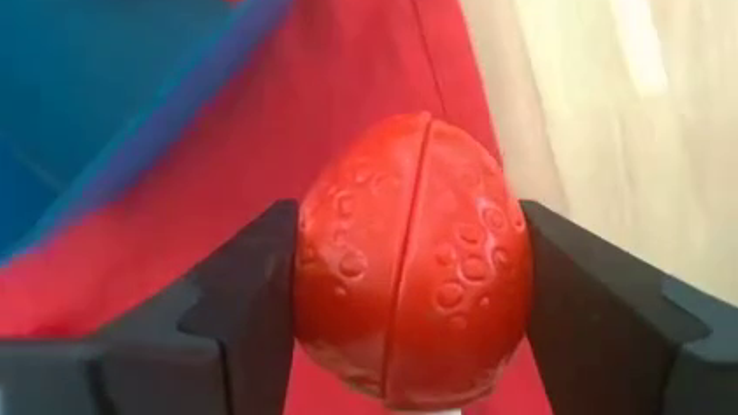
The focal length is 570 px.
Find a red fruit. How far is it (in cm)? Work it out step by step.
Position in the image: (412, 263)
Edge pixels: (412, 114), (412, 412)
Span in pixels = 412 - 114 = 298 px
Physical span ≈ 5.0 cm
Distance = focal length × physical span / span in pixels = 570 × 5.0 / 298 = 9.6 cm
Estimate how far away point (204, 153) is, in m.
0.192
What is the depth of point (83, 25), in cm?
19.3
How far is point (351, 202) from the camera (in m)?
0.096
